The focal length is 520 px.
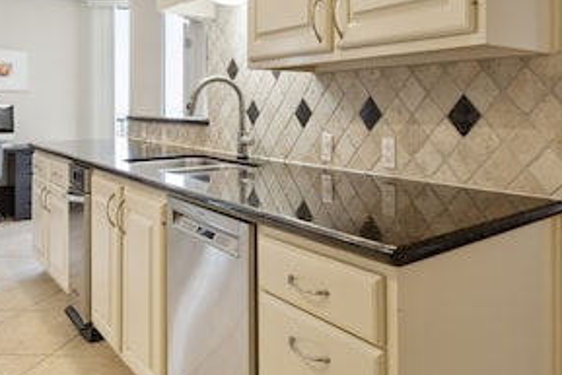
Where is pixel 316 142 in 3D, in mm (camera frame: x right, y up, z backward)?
(167, 201, -2291)

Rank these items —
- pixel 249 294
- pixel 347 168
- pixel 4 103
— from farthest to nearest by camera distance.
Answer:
pixel 4 103, pixel 347 168, pixel 249 294

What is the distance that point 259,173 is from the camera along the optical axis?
6.98ft

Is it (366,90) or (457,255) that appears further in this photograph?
(366,90)

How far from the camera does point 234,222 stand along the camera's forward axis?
148cm

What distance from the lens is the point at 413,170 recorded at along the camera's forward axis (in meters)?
1.77

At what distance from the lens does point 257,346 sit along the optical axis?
1.45 metres

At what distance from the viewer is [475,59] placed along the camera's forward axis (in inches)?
58.8

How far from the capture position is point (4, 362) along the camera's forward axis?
2829 mm

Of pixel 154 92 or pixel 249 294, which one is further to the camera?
pixel 154 92

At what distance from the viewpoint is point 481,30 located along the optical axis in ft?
3.61

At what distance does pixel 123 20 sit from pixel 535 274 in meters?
5.99

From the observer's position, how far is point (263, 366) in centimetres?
143

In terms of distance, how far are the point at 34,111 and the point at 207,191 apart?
5.35m

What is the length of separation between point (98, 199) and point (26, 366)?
82cm

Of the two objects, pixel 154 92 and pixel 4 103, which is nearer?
pixel 154 92

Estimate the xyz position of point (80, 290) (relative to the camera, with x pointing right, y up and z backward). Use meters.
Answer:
(-0.89, -0.46, -2.89)

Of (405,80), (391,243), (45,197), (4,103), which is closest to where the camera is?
(391,243)

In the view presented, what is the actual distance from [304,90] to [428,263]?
145cm

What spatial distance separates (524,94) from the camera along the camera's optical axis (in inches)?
53.2

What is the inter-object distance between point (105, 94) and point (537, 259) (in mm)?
5975

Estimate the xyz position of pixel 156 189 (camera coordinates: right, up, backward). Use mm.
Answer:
(-392, 9, -1944)

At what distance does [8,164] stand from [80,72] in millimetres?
1218
